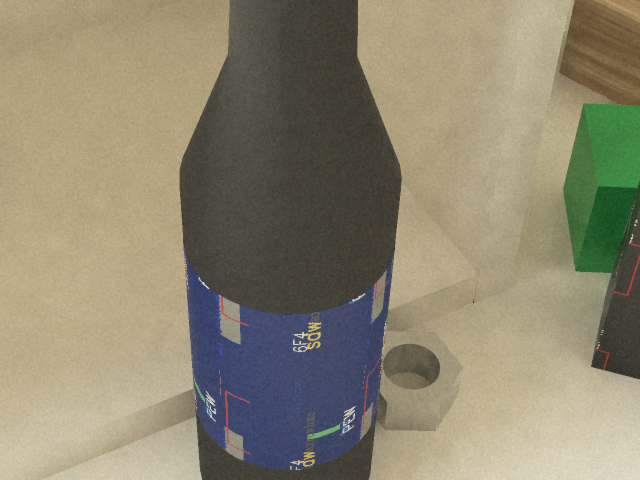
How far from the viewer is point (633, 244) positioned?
0.42 metres

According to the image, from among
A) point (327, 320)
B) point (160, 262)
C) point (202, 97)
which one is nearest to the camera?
point (327, 320)

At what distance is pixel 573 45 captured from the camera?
0.57 meters

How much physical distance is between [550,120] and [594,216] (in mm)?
97

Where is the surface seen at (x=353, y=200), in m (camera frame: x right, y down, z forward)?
(0.008, -0.010, 0.314)

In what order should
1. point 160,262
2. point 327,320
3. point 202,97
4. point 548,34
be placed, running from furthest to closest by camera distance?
1. point 202,97
2. point 160,262
3. point 548,34
4. point 327,320

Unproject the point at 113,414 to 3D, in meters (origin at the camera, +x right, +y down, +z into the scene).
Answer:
(-0.071, 0.060, 0.427)

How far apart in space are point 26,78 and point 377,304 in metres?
0.26

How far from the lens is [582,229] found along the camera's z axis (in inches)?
19.34

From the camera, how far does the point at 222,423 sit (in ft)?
1.25

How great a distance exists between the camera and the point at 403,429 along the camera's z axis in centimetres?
44.5

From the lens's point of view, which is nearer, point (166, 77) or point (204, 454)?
point (204, 454)

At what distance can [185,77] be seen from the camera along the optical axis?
55.2cm

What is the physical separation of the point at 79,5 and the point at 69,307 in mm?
168

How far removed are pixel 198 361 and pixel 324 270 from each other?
69mm

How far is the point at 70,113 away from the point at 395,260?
0.520 feet

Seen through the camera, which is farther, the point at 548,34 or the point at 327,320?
the point at 548,34

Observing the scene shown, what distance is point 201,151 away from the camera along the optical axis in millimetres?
318

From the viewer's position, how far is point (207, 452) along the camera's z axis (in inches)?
15.92

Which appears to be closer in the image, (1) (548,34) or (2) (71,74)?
(1) (548,34)

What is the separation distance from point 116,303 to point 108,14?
17.2 cm

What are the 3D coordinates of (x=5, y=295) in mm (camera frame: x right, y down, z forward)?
(-117, 21, 462)

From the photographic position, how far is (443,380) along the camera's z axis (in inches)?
17.35
